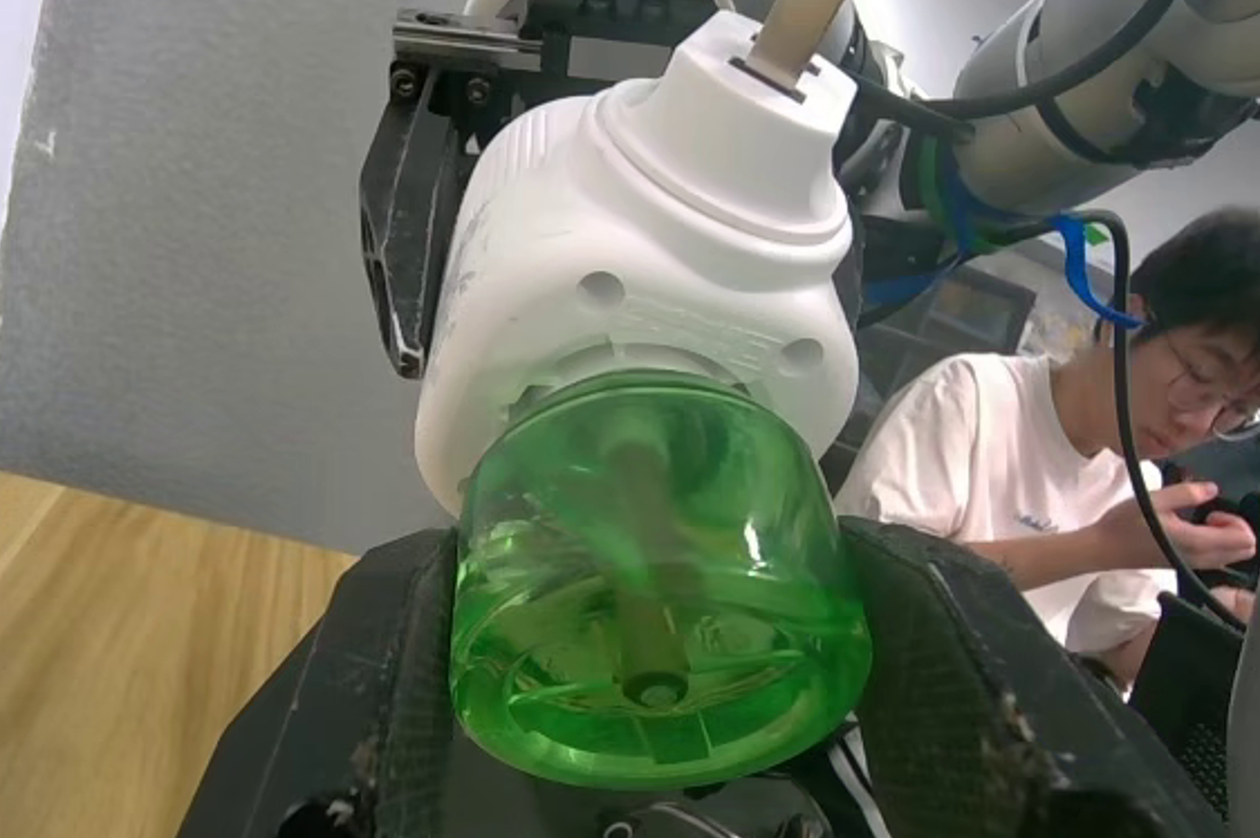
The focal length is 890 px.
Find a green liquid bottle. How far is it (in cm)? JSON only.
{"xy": [658, 626], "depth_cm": 8.1}
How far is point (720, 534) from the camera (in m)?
0.082
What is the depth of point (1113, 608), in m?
0.982
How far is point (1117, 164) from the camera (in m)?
0.260
